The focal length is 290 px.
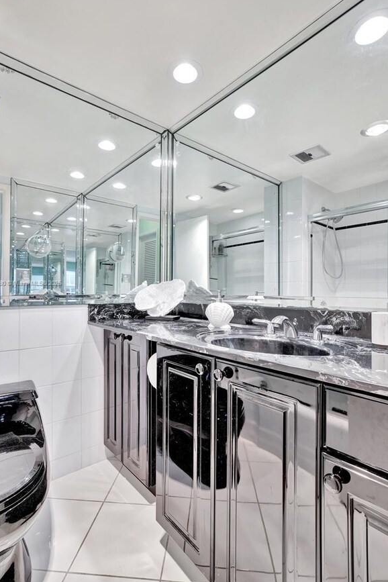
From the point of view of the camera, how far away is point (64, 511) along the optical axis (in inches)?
57.7

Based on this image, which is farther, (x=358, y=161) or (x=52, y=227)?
(x=52, y=227)

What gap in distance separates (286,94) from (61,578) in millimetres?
2459

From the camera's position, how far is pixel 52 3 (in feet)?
3.87

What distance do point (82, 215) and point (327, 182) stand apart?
4.98 ft

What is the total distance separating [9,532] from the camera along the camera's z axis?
809mm

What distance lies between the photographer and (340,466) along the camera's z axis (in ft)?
2.20

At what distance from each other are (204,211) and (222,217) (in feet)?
0.62

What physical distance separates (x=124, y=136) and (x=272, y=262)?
4.57 feet

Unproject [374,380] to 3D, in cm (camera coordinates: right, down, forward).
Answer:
(38, 19, 63)

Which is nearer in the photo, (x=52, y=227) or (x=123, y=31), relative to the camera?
(x=123, y=31)

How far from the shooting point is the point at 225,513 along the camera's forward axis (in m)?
0.94

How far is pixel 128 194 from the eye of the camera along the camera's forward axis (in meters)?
2.25

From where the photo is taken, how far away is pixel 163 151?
2.23 metres

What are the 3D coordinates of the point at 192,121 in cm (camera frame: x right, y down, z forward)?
(-1, -120, 203)

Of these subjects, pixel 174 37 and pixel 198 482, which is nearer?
pixel 198 482

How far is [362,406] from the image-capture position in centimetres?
64

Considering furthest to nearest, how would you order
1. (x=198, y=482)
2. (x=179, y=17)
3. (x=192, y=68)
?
(x=192, y=68)
(x=179, y=17)
(x=198, y=482)

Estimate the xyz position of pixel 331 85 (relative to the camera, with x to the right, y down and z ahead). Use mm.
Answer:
(673, -1010, 1411)

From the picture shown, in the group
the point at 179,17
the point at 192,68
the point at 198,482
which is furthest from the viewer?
the point at 192,68

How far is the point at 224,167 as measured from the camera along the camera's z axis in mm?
1980

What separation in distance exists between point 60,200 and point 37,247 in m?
0.37

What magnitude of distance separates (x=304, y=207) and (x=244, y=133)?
675 mm
